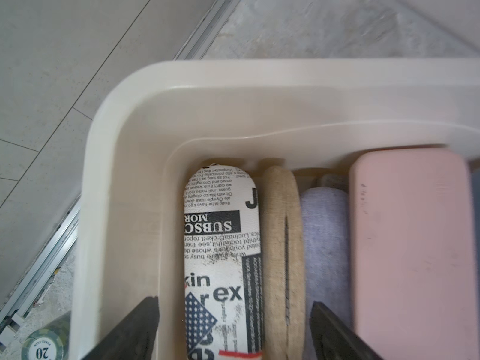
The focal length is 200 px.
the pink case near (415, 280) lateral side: right
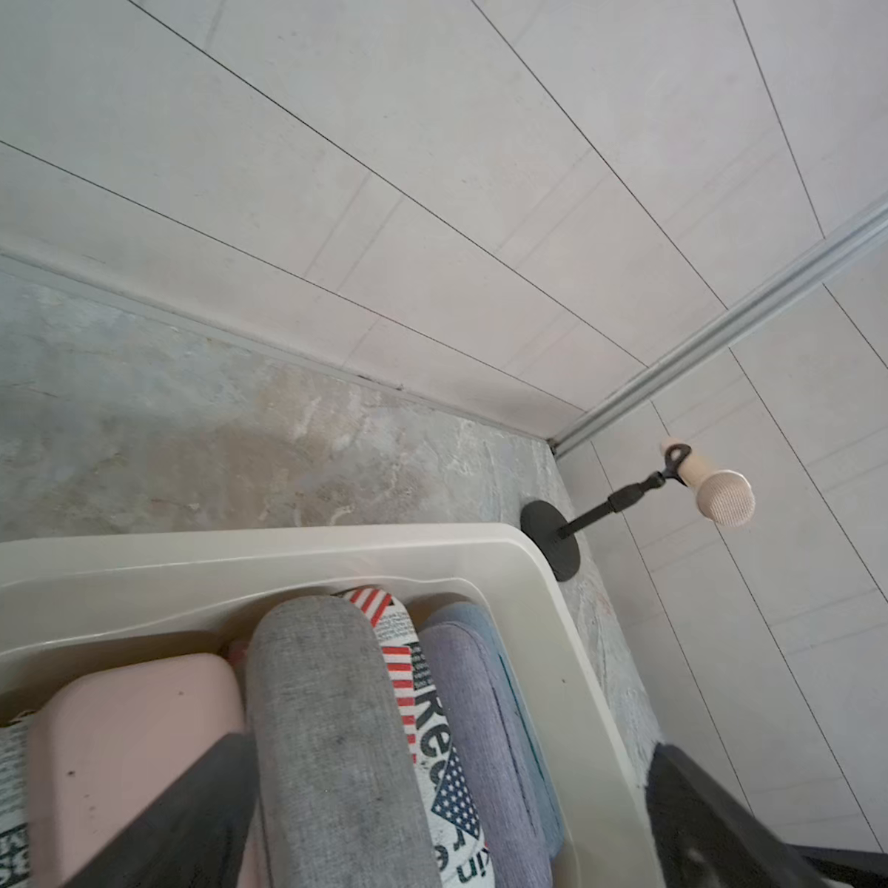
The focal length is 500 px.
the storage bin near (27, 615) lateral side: left
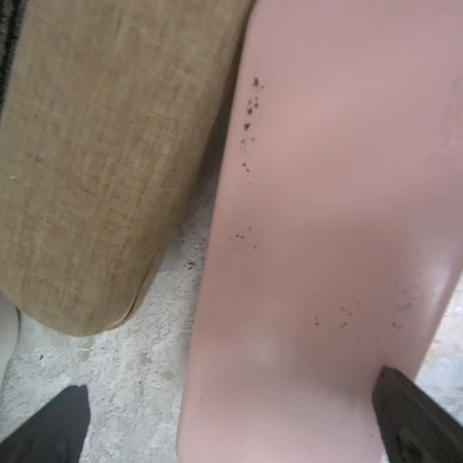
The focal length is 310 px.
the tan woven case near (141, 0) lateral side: left
